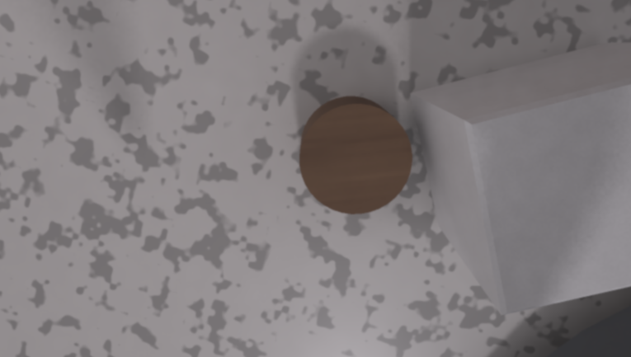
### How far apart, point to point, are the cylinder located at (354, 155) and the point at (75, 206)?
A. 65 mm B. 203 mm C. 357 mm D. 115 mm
D

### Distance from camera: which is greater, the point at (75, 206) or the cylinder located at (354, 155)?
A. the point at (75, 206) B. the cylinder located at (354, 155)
A

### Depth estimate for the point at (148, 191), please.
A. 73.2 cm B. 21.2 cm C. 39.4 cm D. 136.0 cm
B

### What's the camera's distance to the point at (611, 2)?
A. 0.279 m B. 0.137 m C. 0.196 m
C

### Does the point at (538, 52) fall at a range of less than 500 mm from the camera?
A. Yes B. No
A

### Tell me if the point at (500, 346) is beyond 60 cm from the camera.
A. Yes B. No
B

